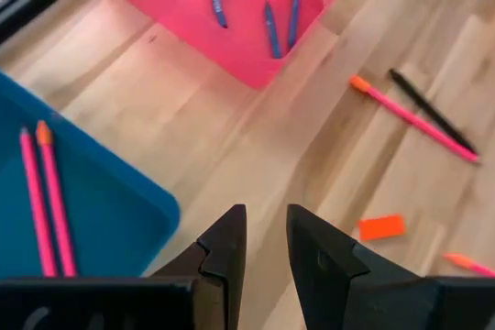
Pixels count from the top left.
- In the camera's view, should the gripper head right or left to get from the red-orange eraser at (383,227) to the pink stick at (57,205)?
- left
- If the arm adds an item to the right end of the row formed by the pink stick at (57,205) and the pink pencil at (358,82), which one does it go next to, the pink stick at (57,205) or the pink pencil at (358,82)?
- the pink pencil
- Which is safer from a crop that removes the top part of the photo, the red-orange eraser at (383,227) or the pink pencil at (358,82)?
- the red-orange eraser
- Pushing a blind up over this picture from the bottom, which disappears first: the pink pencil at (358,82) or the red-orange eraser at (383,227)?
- the red-orange eraser
